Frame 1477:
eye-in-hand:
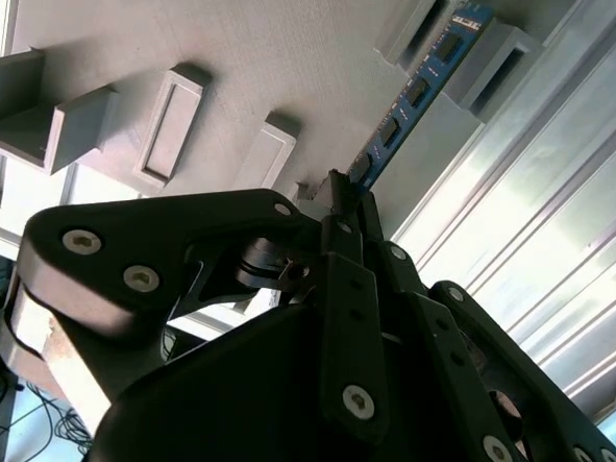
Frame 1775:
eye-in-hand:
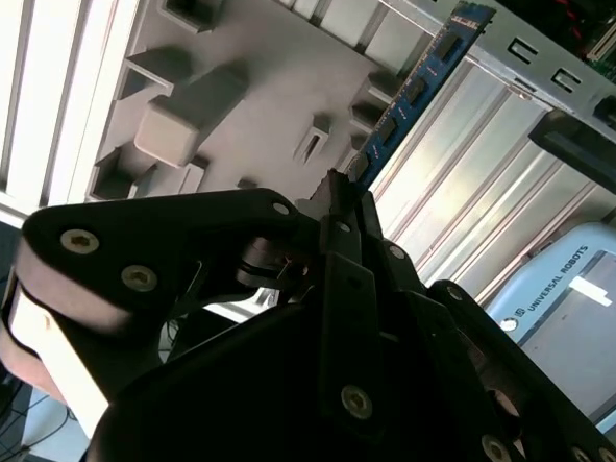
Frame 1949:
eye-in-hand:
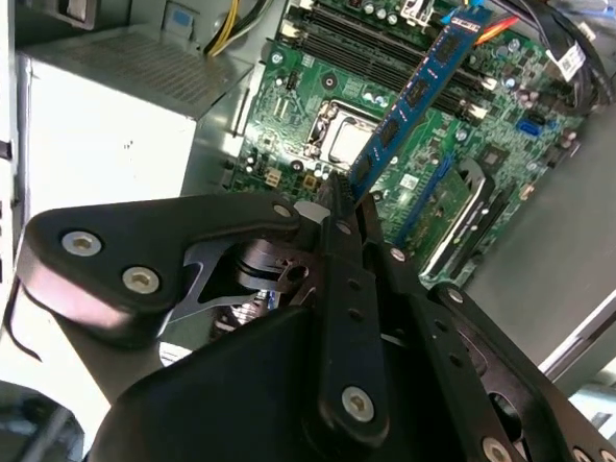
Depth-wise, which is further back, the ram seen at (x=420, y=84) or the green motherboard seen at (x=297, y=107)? the green motherboard
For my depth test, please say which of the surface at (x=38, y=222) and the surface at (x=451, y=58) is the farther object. the surface at (x=451, y=58)
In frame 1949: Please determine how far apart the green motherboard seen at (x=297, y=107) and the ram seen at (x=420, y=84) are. around 18.4 cm
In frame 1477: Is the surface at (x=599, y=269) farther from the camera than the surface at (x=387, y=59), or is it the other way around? the surface at (x=599, y=269)
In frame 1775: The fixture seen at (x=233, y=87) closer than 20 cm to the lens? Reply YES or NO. NO
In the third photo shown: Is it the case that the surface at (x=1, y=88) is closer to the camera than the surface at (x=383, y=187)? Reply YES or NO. YES
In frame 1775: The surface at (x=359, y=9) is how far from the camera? around 30.0 cm
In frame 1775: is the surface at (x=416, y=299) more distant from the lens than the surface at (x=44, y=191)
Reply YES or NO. NO
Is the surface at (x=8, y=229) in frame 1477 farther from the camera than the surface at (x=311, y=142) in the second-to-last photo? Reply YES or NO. NO
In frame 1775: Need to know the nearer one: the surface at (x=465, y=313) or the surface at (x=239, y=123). the surface at (x=465, y=313)
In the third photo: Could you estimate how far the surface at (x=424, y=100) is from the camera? around 15.0 cm
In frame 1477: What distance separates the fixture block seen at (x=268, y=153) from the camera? around 19.8 cm
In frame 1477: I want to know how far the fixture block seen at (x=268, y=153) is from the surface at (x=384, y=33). around 7.4 cm
